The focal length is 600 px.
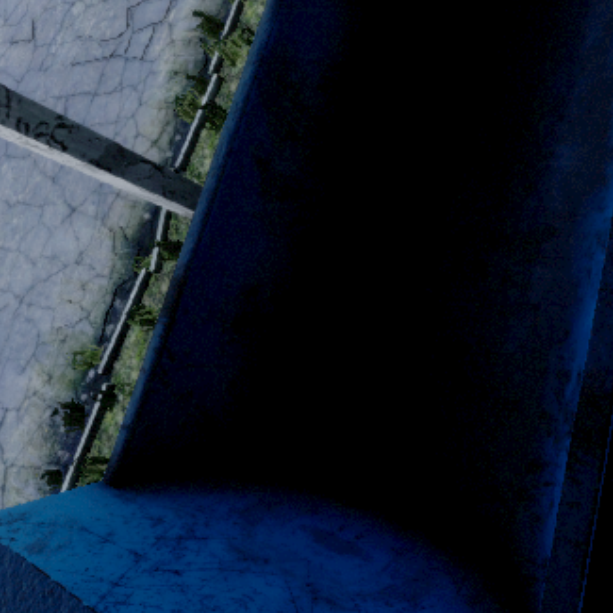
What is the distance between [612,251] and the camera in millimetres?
2735

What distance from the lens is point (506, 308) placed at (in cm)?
412

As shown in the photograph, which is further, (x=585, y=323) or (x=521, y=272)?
(x=521, y=272)

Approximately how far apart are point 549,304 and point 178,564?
2.60 meters

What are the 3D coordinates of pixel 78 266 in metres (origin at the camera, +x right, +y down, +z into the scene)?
(-3.34, -0.68, 9.30)

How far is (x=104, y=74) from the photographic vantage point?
10.1 m

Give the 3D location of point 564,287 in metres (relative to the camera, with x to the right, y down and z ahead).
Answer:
(1.65, -0.14, 3.74)

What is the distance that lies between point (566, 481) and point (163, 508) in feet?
7.76

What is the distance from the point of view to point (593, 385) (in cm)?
271

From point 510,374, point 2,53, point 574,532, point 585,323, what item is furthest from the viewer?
point 2,53

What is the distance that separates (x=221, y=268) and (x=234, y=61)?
530cm

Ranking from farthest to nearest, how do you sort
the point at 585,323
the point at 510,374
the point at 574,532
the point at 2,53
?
the point at 2,53 > the point at 510,374 > the point at 585,323 > the point at 574,532

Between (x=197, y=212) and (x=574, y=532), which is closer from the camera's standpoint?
(x=574, y=532)

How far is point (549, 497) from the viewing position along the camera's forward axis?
341cm

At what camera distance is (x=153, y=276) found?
8.53 m

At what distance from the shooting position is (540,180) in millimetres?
4109

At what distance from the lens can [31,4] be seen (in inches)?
468

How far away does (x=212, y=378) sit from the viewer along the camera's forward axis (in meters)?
4.48

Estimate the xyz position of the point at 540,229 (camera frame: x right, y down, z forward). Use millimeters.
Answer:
(1642, -556, 4060)

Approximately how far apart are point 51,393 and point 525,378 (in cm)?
721

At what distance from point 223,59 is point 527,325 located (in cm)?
659

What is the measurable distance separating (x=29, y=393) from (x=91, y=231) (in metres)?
2.45

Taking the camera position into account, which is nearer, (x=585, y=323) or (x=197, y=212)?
(x=585, y=323)
